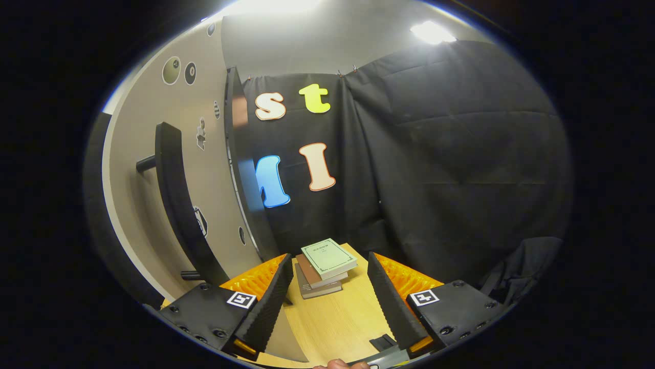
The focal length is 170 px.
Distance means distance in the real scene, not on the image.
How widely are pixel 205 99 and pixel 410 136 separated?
2.722 ft

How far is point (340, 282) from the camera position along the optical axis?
1.787ft

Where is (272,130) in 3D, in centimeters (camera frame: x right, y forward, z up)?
(-32.5, 85.8, 38.4)

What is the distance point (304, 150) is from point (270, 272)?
0.895m

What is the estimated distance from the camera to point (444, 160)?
598 mm

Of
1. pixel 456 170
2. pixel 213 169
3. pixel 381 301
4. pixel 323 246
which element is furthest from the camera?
pixel 323 246

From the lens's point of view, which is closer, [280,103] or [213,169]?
[213,169]

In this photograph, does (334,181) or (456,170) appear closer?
(456,170)

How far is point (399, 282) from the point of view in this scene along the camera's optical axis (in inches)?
3.39

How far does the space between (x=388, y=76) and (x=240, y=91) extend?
0.794 m

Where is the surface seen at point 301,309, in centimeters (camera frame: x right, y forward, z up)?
(-9.7, 43.3, -49.5)

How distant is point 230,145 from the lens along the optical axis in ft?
1.057

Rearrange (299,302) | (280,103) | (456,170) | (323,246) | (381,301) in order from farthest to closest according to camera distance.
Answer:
1. (280,103)
2. (323,246)
3. (456,170)
4. (299,302)
5. (381,301)

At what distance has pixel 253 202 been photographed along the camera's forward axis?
449 millimetres

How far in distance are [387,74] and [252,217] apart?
1049 millimetres

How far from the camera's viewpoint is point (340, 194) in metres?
1.017

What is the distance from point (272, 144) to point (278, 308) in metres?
0.913

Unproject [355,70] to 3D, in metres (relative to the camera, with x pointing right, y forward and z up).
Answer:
(0.198, 0.873, 0.957)

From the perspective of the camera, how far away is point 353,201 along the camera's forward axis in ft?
3.347

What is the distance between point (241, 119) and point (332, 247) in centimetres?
70.1

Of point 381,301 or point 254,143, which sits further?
point 254,143

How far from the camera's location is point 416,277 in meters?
0.087

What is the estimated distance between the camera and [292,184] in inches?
35.54
